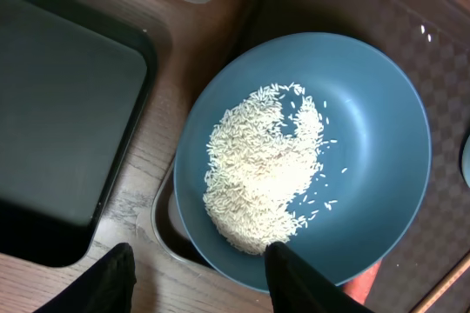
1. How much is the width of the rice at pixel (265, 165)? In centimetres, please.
9.8 cm
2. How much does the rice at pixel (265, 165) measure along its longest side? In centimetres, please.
14.9 cm
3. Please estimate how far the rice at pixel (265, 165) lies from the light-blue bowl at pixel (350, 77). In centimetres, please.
9.8 cm
